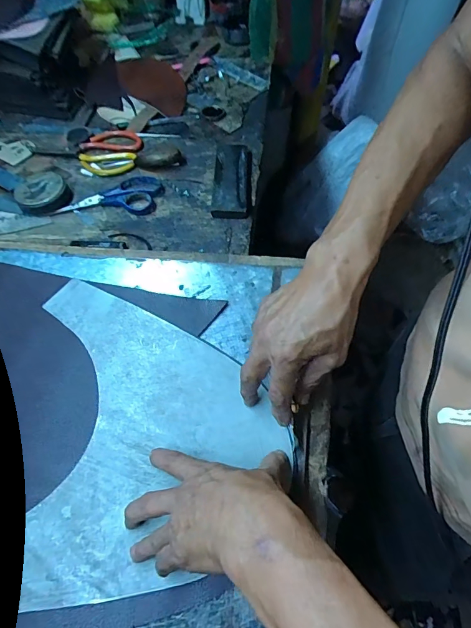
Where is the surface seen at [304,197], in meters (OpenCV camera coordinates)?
(0.197, -0.335, 1.123)

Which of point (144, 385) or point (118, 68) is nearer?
point (144, 385)

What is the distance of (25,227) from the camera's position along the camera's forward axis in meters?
0.58

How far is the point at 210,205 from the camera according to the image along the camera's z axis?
58.2 centimetres

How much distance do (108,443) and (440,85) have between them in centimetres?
44.1

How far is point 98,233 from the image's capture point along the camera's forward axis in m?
0.57

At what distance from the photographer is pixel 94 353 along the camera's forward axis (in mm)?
447

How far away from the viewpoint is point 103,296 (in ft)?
1.55

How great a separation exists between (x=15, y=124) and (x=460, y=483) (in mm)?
864

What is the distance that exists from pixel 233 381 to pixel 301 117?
1.08 meters

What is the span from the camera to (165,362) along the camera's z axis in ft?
1.42

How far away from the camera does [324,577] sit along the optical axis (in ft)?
0.67

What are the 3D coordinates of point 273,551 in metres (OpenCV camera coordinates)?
(0.021, 0.133, 0.220)

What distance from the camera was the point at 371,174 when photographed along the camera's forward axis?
335 mm

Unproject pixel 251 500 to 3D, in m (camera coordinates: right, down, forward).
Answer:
(0.010, 0.118, 0.248)

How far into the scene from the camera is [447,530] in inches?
14.62

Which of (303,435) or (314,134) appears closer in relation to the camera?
(303,435)

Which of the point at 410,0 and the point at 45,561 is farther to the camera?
the point at 410,0

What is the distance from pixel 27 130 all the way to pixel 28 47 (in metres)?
0.13

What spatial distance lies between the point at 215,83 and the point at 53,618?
0.84m

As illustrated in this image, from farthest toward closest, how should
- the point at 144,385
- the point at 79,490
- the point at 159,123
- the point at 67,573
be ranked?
the point at 159,123, the point at 144,385, the point at 79,490, the point at 67,573

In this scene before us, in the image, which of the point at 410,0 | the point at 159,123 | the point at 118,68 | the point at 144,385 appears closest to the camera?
the point at 144,385

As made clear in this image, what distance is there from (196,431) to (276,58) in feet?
2.51
